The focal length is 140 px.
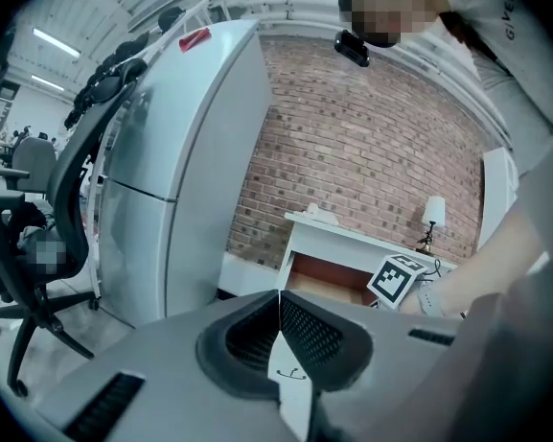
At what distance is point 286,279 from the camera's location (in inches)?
13.37

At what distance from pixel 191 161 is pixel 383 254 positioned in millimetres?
628

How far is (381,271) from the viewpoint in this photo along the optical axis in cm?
20.8

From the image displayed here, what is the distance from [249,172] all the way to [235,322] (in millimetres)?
962

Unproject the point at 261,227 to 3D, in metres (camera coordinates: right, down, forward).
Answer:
(-0.100, 0.044, 0.937)

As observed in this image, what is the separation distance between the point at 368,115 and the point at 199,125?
1.086 m

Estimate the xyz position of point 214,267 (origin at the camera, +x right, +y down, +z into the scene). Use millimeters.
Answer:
(-373, 276, 807)

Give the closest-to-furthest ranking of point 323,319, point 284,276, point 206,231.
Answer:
point 323,319
point 284,276
point 206,231

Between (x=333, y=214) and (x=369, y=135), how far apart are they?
24.38 inches

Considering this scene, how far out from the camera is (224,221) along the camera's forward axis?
0.787 m

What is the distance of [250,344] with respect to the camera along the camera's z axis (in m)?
0.069

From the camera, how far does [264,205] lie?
0.928 metres

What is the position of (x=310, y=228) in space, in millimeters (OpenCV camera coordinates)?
(85, 19, 359)

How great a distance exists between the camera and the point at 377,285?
0.205 m

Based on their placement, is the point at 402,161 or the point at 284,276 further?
the point at 402,161

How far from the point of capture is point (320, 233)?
1.167 feet

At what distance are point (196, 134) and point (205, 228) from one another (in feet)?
1.275

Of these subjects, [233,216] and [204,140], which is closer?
[204,140]

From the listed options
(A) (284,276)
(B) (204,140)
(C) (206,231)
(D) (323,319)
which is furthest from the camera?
(C) (206,231)

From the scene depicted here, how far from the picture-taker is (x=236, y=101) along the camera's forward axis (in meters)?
0.493

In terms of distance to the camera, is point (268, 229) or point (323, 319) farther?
point (268, 229)

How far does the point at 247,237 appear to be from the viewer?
0.952 metres

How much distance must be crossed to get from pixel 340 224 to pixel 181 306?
3.193 feet
